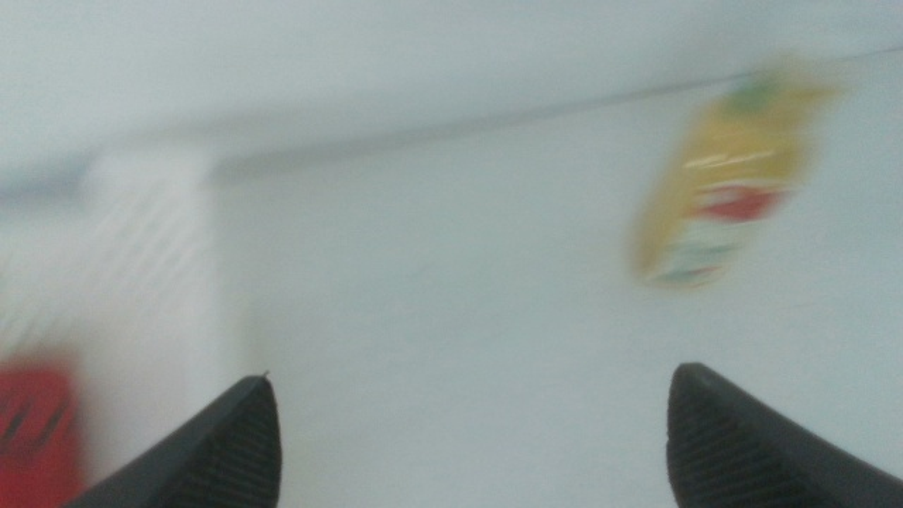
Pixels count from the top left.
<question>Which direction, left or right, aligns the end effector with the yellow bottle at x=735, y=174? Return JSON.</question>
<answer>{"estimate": "right"}</answer>
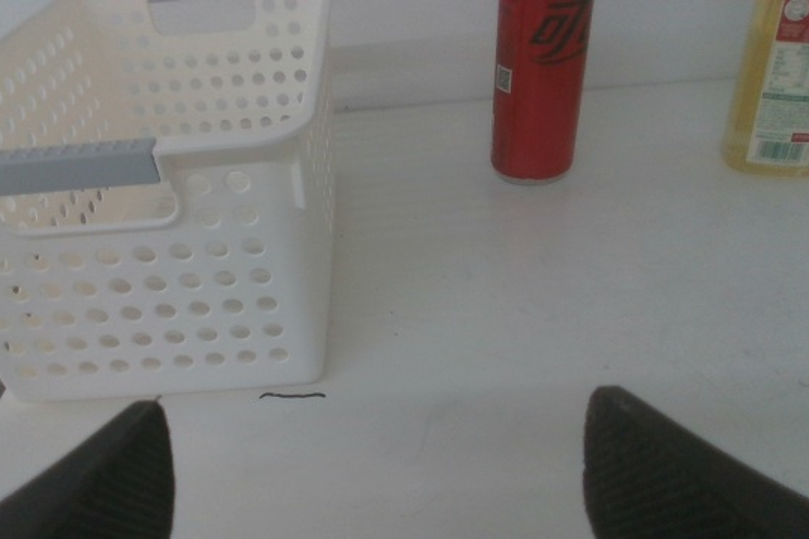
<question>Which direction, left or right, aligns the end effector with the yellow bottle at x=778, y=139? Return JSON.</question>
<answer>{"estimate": "right"}</answer>
